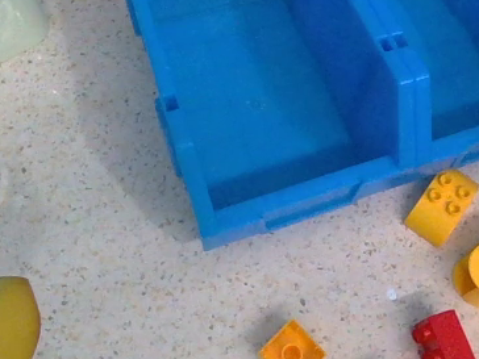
Query: A crop window starts centred on the image; to move it farther from the yellow brick near (446, 199), should it slide left or right?
Result: left
Query: Which vertical rule-of-thirds line is the blue tray near (358, 34) nearer to: left or right?
Result: right
